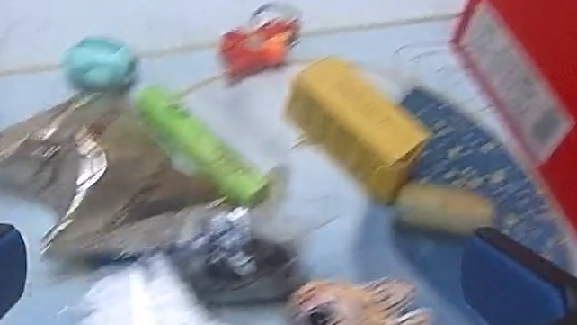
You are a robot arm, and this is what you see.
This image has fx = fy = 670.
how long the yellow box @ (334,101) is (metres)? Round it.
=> 0.07
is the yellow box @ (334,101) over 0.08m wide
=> Nope
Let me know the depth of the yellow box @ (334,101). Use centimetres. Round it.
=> 33
